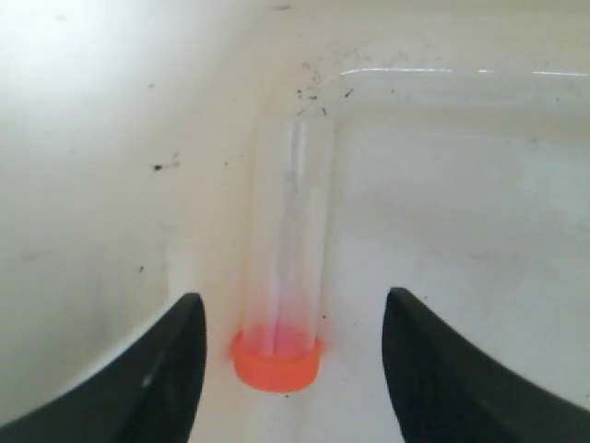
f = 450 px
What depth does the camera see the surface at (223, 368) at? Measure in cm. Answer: The camera is 19.6 cm from the surface at (223, 368).
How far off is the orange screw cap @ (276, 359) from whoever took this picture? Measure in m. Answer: Its depth is about 0.174 m.
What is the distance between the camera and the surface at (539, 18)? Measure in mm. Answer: Around 131 mm.
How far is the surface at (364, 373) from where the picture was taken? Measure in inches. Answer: 7.2 in.
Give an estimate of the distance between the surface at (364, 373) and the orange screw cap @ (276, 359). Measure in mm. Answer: Estimated: 37 mm.
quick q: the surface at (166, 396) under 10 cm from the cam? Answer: yes
